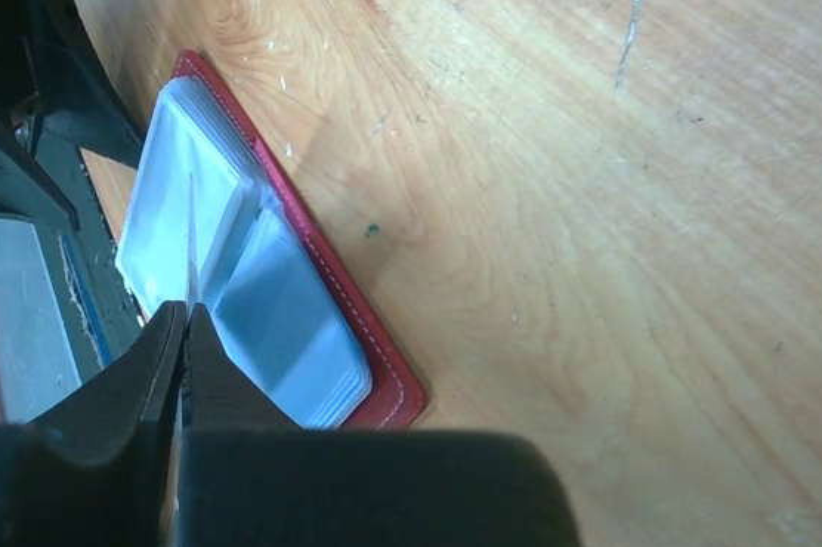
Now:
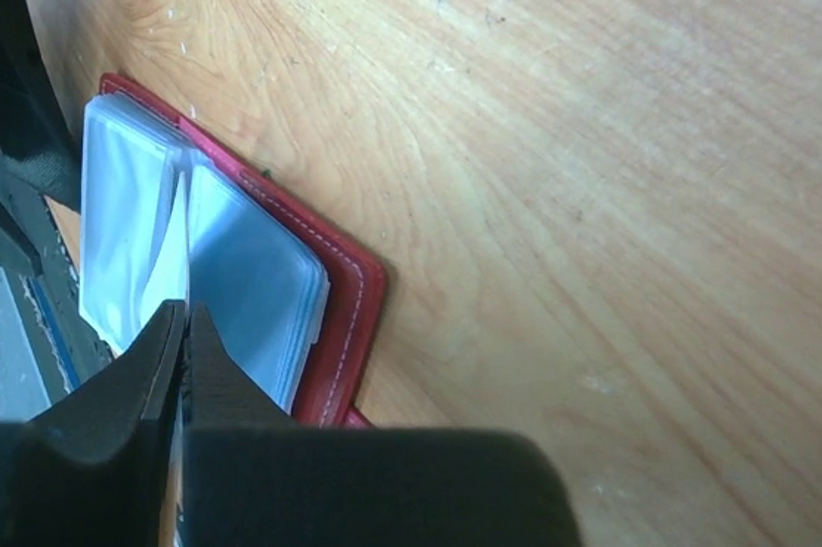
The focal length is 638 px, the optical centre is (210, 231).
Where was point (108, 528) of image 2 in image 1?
on the gripper
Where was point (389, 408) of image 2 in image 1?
hidden
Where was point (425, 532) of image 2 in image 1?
on the gripper
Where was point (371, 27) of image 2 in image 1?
[524, 100]
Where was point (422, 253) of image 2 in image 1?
[562, 347]
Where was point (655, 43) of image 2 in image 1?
out of view
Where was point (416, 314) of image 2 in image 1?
[546, 408]
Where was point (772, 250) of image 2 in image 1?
out of view
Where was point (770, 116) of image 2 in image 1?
out of view
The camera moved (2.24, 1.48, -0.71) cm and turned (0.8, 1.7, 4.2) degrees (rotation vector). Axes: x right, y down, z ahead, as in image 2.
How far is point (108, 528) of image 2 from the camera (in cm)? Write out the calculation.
Match in image 1: it moves with the camera, so can't triangulate
Depth ≈ 5.3 cm
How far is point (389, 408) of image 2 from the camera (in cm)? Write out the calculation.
Match in image 1: hidden, so can't triangulate
Depth ≈ 14.7 cm
